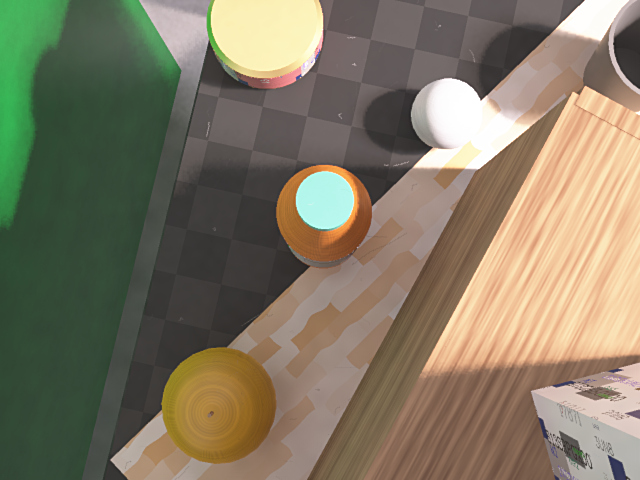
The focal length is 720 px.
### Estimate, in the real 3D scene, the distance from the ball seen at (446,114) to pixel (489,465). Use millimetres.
258 millimeters

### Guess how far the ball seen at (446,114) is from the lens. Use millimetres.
496 millimeters

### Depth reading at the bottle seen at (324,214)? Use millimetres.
369 millimeters

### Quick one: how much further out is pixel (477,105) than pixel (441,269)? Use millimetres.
68 millimeters

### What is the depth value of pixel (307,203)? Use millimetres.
369 millimeters

